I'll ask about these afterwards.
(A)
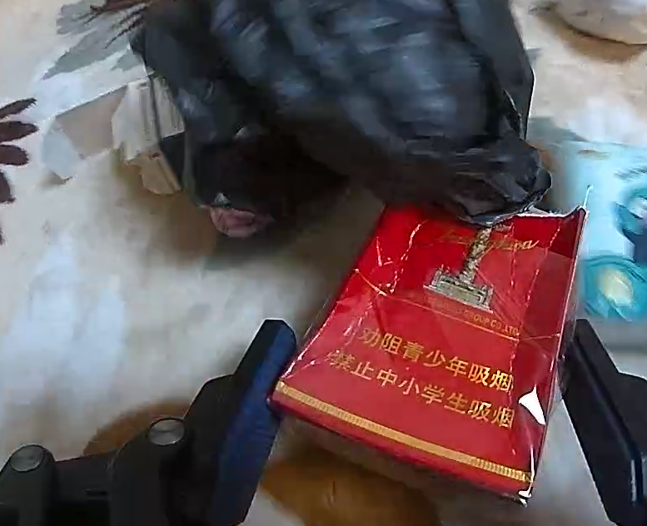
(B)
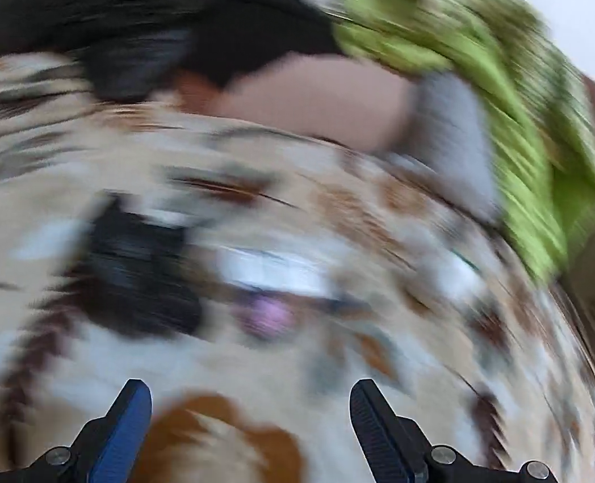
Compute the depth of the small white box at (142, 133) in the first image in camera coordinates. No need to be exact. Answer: approx. 15 cm
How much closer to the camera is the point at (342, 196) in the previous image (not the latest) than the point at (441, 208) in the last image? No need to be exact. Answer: 46 cm
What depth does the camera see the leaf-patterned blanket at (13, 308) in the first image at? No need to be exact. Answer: approx. 16 cm
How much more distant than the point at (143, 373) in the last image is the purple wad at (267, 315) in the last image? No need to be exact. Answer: approx. 7 cm
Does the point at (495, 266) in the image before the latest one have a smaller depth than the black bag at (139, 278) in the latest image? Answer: yes
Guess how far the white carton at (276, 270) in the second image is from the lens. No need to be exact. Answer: approx. 26 cm
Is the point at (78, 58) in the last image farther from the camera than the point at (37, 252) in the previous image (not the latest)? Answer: yes
